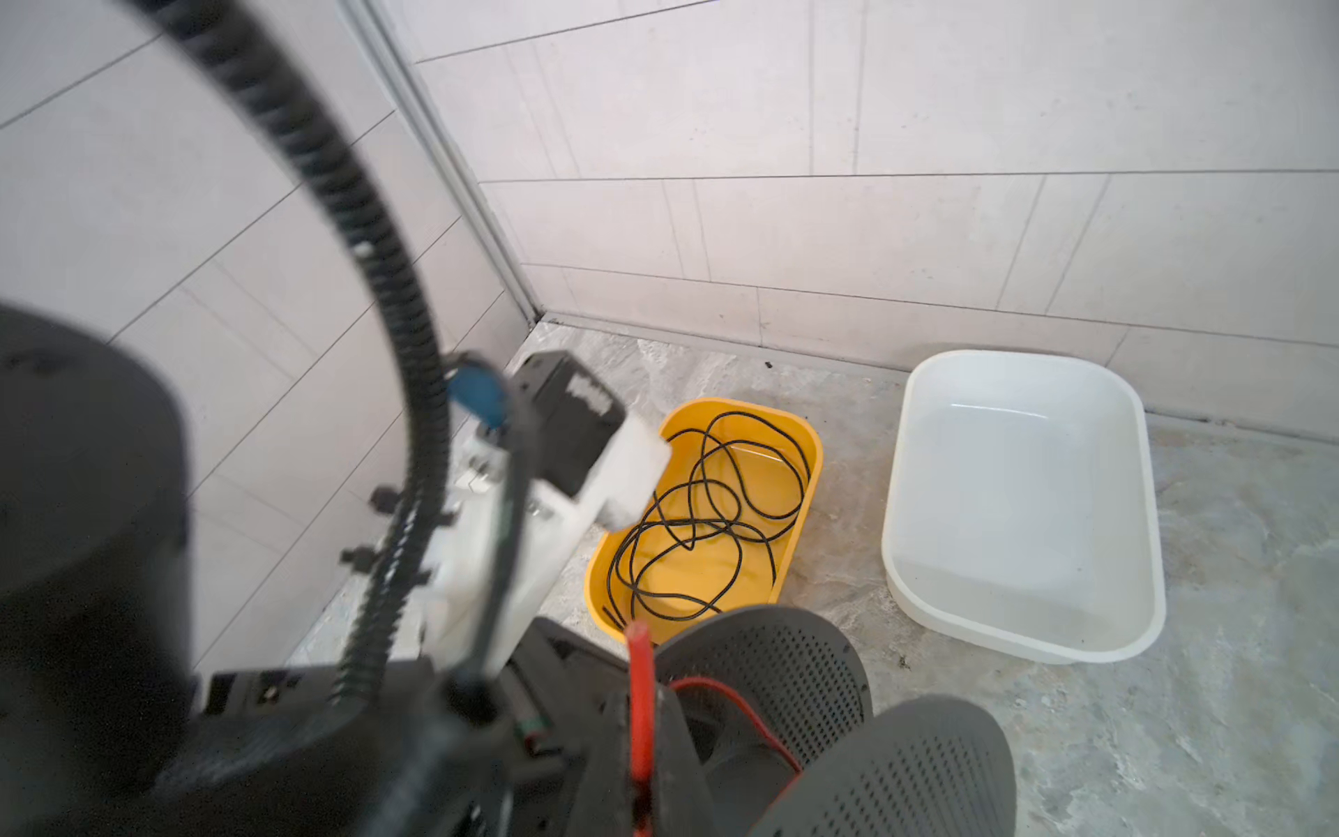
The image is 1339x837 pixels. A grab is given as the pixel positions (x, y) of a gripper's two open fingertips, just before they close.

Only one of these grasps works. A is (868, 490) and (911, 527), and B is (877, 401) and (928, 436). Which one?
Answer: B

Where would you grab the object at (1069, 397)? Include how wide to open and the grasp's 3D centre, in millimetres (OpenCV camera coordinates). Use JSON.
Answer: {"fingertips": [[1077, 483], [1174, 548]], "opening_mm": 66, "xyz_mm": [364, 44, 357]}

